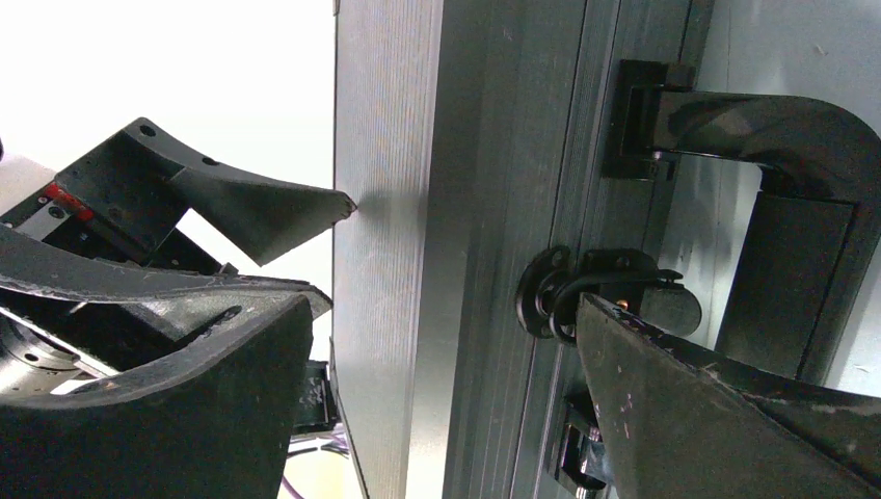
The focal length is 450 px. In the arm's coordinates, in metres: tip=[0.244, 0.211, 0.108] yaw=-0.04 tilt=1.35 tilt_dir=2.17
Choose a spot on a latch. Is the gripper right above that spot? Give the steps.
Latch: at (613, 278)
Spot straight below the gripper: (442, 302)
Gap right in the picture ≈ 0.022 m
Gap up in the picture ≈ 0.009 m
Picture right, in the arm's axes = (cos(yaw), sin(yaw)) = (cos(-0.04), sin(-0.04)) = (0.999, -0.040)
Picture up, in the arm's axes = (-sin(yaw), cos(yaw)) = (0.040, 0.999)
Move = gap right · picture right + gap up · picture up = 0.022 · (0.999, -0.040) + 0.009 · (0.040, 0.999) = (0.022, 0.008) m
Target = tip + move = (0.244, 0.211) + (0.022, 0.008) = (0.266, 0.219) m
Distance to move = √(0.022² + 0.008²) = 0.023 m
Lined up (within 0.02 m)? 0.023 ≥ 0.02, so no
